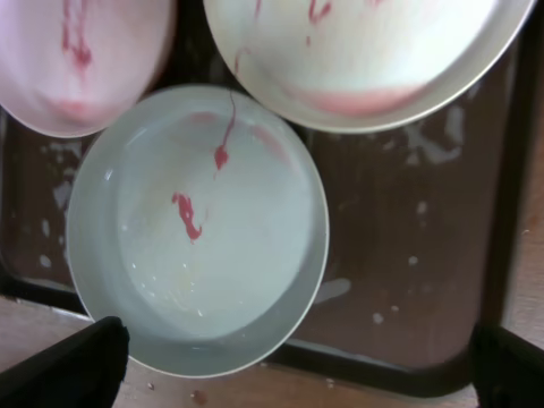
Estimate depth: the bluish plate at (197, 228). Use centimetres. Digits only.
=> 26.9
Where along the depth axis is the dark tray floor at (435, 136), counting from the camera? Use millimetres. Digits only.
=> 216
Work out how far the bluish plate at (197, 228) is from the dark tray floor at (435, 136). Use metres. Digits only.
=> 0.171
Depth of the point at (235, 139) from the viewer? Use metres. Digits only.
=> 0.258
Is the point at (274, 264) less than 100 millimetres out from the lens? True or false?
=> False.
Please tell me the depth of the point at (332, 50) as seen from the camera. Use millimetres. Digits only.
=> 231
